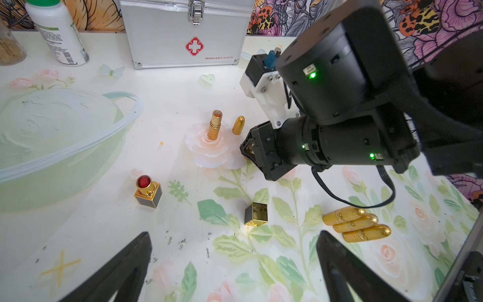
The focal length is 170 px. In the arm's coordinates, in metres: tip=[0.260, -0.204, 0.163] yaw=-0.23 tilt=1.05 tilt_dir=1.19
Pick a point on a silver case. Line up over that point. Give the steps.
Silver case: at (161, 29)
Spot straight below the gripper: (206, 252)
Error right in the image ≈ -0.123 m
Error up in the image ≈ 0.340 m
Image right, in the arm's axes = (cos(yaw), sin(yaw)) = (cos(-0.23), sin(-0.23)) = (0.974, -0.228)
Image up, in the arm's axes = (-sin(yaw), cos(yaw)) = (0.228, 0.974)
Move = error right × image right + error up × image up = -0.123 × (0.974, -0.228) + 0.340 × (0.228, 0.974) = (-0.042, 0.359) m
Goal = tip + move = (0.260, -0.204) + (-0.042, 0.359) = (0.218, 0.155) m
Distance to move = √((-0.042)² + 0.359²) = 0.361 m
Lined up to begin with (within 0.02 m)? 0.361 ≥ 0.02, so no
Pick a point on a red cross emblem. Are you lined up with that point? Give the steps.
Red cross emblem: at (195, 46)
Spot straight below the gripper: (206, 252)
Error right in the image ≈ -0.061 m
Error up in the image ≈ 0.368 m
Image right, in the arm's axes = (cos(yaw), sin(yaw)) = (cos(-0.23), sin(-0.23)) = (0.974, -0.228)
Image up, in the arm's axes = (-sin(yaw), cos(yaw)) = (0.228, 0.974)
Move = error right × image right + error up × image up = -0.061 × (0.974, -0.228) + 0.368 × (0.228, 0.974) = (0.024, 0.372) m
Goal = tip + move = (0.260, -0.204) + (0.024, 0.372) = (0.284, 0.168) m
Distance to move = √(0.024² + 0.372²) = 0.373 m
Lined up (within 0.02 m)? 0.373 ≥ 0.02, so no
